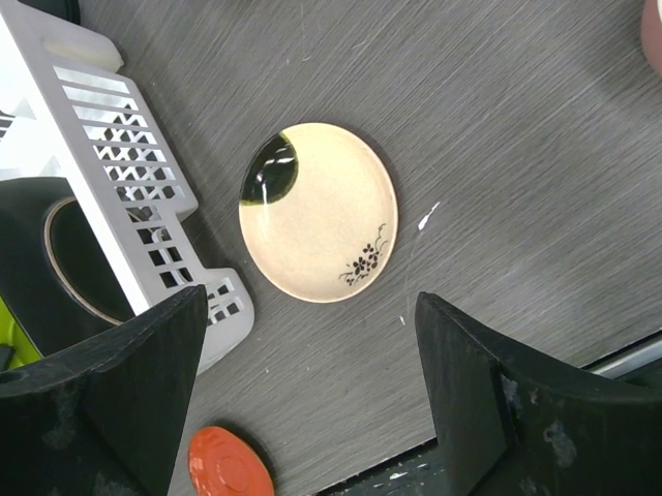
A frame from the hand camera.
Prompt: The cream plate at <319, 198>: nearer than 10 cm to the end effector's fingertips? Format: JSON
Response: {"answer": false}

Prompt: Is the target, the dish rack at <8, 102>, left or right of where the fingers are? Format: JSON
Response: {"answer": "left"}

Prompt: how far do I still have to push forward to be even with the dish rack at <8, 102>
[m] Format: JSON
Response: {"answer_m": 0.291}

